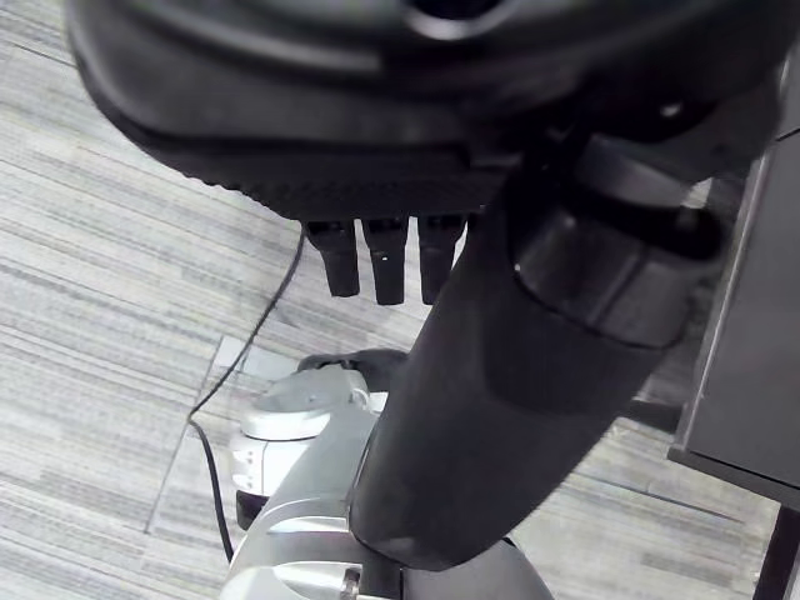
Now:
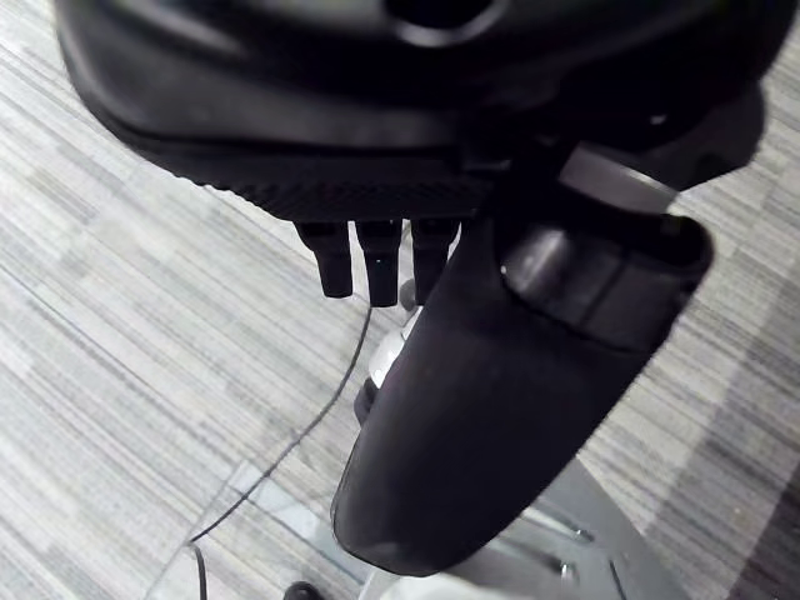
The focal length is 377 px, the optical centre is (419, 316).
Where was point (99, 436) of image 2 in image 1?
[58, 354]
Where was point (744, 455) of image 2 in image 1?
hidden
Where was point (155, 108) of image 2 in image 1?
on the gripper
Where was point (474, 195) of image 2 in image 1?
on the gripper
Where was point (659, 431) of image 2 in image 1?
hidden
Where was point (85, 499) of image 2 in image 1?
[65, 417]
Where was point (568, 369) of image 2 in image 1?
on the gripper
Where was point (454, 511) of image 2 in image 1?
on the gripper
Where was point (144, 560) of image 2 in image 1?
[150, 453]
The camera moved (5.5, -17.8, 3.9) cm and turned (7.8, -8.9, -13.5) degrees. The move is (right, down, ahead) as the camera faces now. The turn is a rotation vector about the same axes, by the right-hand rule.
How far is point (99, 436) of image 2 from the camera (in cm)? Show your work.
In image 1: (58, 354)
Lens distortion: small
With the camera's turn undone = (58, 354) rotated by (-7.8, 8.9, 13.5) degrees = (149, 328)
Shift in y = 328 - 436 = -108 px
Pixels from centre = 328 - 316 = 12 px
Depth = (focal length × move down - pixels from centre × move ahead) / shift = (377 × (-17.8) - 12 × 3.9) / (-108) = (-6710.6 - 46.8) / (-108) = -6757.4 / (-108) = 62.6 cm
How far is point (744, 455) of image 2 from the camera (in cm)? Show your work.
In image 1: hidden, so can't triangulate
Depth by eye ≈ 58.6 cm
